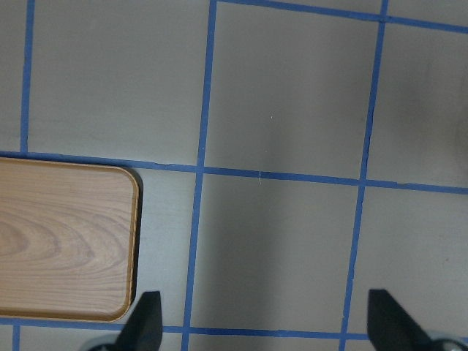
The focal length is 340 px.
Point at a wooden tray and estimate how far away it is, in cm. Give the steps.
Position in the image: (69, 215)
Opposite edges: (62, 318), (70, 164)
Span in pixels = sqrt((70 - 62)^2 + (318 - 164)^2) = 154 px
Real span ≈ 22.3 cm
Depth = focal length * real span / span in pixels = 340 * 22.3 / 154 = 49.2 cm
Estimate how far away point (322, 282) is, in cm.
51.2
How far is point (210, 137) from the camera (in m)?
0.48
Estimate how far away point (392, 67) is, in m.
0.49
